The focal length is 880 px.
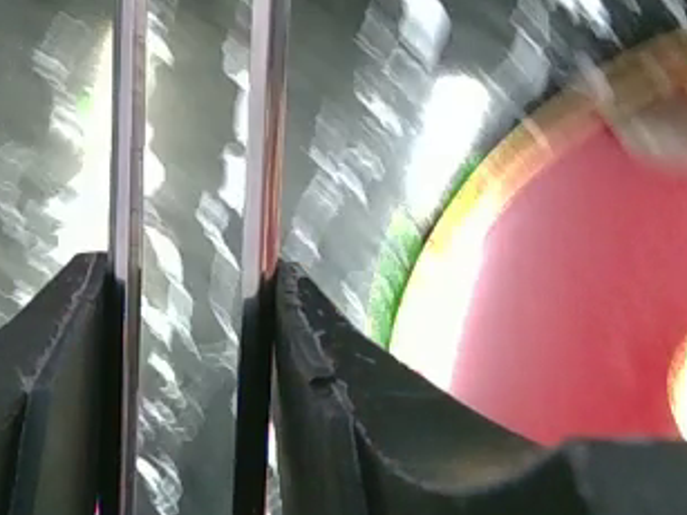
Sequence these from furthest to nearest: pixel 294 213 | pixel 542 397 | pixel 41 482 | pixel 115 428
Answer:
pixel 542 397 > pixel 294 213 > pixel 115 428 > pixel 41 482

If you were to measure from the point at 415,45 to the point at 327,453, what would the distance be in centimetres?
27.0

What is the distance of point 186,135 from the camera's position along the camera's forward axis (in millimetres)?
346

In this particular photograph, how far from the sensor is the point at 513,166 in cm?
35.2

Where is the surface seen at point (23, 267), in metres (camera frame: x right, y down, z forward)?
(-0.137, 0.005, 0.361)

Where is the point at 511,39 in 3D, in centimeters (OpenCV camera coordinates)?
(6.4, -8.4, 34.1)

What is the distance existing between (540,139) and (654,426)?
0.431 feet

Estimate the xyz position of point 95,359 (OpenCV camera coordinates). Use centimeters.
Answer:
(-3.5, 1.5, 12.2)

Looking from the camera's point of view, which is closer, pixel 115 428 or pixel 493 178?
pixel 115 428

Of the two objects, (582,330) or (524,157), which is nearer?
(524,157)

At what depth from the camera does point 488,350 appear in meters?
0.377

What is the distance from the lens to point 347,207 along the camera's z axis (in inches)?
14.13

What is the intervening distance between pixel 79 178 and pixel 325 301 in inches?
10.02

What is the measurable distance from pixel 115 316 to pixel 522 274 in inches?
10.28

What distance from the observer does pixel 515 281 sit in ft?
1.209

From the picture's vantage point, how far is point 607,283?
14.58 inches

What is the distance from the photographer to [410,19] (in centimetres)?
33.7

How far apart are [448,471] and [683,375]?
34.4 centimetres

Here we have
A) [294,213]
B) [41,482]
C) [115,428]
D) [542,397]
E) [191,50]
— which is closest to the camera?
[41,482]

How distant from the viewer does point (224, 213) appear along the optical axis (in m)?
0.357

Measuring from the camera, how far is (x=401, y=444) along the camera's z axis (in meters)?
0.076

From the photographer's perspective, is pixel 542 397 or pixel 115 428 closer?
pixel 115 428

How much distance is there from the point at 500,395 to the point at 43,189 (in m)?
0.208
